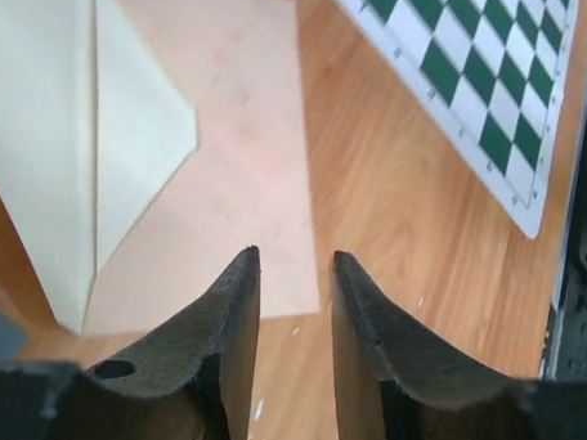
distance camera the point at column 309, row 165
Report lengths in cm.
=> 28.0 centimetres.
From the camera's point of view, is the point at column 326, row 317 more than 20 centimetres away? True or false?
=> True.
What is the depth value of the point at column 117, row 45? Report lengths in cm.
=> 22.0 centimetres.
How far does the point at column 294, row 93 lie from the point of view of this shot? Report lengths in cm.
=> 28.0 centimetres.
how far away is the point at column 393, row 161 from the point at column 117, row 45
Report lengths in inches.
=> 6.7 inches.
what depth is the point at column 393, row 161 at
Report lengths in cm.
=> 32.5 centimetres.
